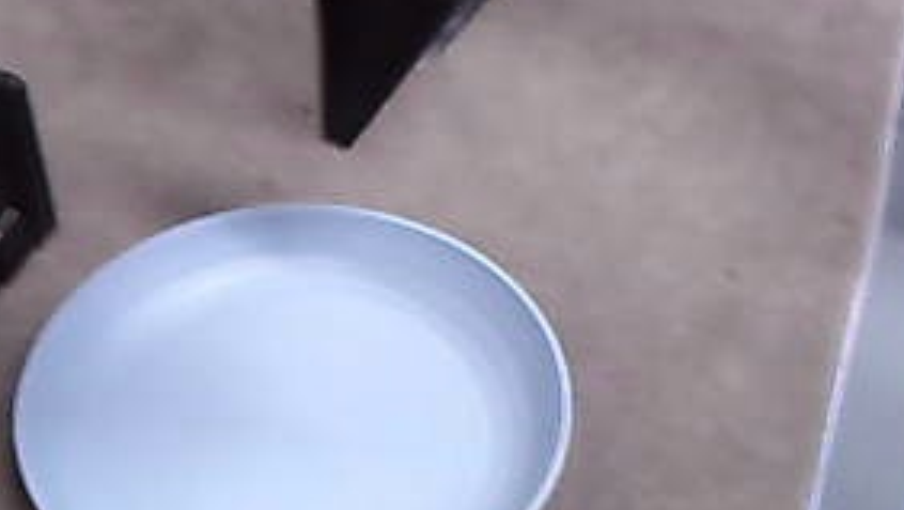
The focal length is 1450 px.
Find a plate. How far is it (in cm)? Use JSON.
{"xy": [293, 415], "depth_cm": 54.8}
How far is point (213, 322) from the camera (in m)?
0.581
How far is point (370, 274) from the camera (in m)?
0.588
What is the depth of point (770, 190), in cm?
61.8
